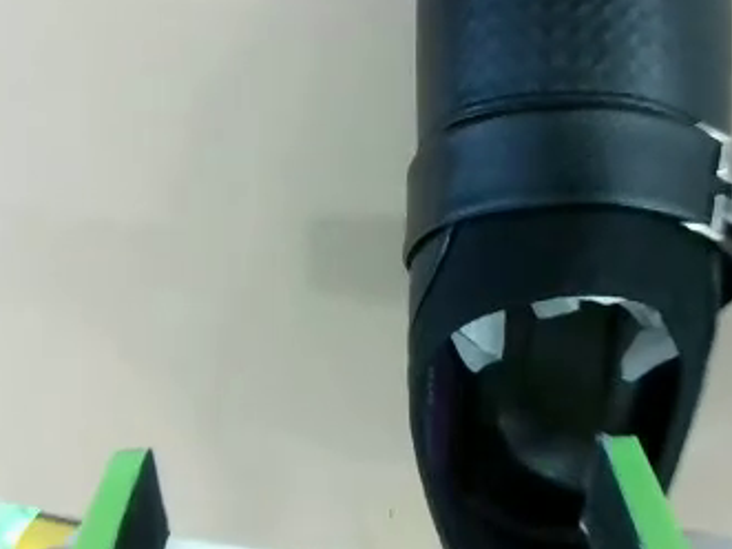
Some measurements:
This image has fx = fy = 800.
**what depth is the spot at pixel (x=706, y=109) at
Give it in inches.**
6.3 in.

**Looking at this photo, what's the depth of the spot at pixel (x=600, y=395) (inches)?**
6.9 in.

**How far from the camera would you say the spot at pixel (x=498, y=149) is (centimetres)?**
15.9 cm.

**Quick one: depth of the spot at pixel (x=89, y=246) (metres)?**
0.288 m.

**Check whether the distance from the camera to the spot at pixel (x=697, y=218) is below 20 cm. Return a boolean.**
True

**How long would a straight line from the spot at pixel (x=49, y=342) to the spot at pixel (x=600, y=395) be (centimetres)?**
22.7 cm.

